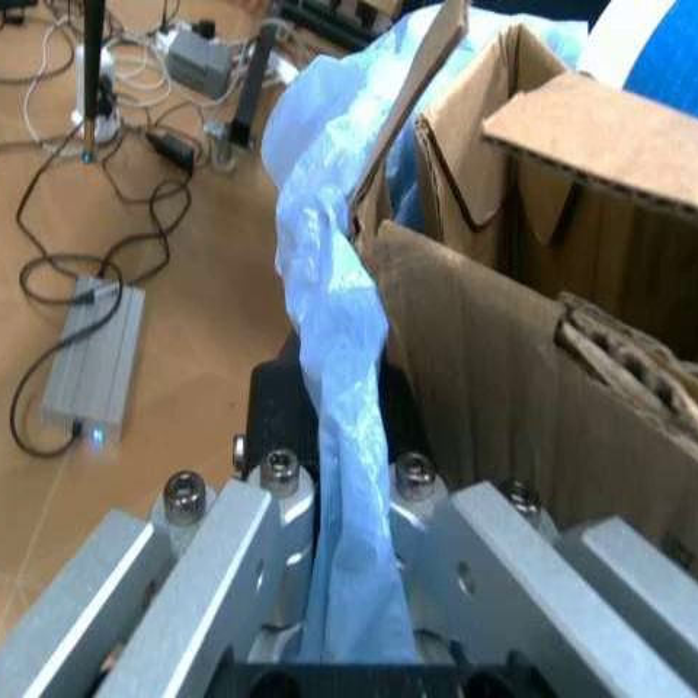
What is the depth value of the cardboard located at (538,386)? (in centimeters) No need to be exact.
Approx. 10 centimeters
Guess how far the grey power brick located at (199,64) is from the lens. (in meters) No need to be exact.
Approx. 1.41 meters
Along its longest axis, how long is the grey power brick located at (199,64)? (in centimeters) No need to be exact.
Approx. 19 centimeters
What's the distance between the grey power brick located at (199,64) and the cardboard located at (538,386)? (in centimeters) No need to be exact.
Approx. 149 centimeters
